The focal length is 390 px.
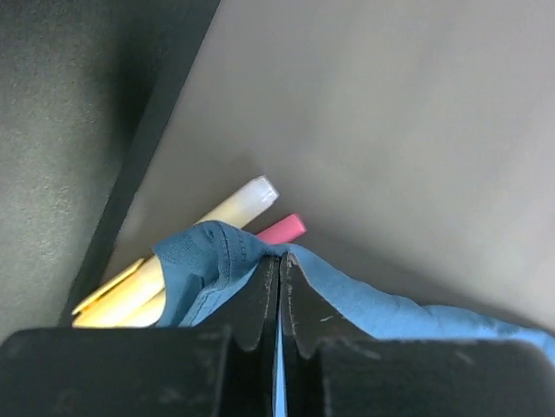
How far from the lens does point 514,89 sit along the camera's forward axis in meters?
0.210

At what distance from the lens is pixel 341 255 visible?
22.2cm

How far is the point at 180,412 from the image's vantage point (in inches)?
1.17

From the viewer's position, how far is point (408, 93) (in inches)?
7.74

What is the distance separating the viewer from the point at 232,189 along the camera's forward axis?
0.631 feet

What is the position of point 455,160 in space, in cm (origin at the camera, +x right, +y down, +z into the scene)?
(10.1, -2.7, 21.7)

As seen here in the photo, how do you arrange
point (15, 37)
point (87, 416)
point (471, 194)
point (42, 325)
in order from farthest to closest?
point (471, 194), point (42, 325), point (15, 37), point (87, 416)

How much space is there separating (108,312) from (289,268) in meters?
0.106

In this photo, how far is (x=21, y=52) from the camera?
0.490 feet

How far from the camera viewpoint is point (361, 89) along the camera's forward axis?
0.624 ft

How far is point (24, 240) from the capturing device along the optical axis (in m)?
0.175

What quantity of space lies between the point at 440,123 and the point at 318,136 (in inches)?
2.73

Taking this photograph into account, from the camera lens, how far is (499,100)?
21.0 cm

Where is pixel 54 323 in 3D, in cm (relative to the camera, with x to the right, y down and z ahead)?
(-11.5, 5.9, 19.4)

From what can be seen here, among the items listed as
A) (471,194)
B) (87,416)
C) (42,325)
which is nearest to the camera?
(87,416)

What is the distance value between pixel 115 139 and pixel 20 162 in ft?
0.133

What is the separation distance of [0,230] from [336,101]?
0.167m

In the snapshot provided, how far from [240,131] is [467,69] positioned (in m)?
0.123

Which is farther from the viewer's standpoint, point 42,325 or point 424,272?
point 424,272

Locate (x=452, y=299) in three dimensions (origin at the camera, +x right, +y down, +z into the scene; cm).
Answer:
(11.7, 6.1, 25.6)

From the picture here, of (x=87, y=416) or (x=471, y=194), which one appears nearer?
(x=87, y=416)

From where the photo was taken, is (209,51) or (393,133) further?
(393,133)

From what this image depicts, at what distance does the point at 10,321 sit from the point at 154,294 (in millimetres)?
75
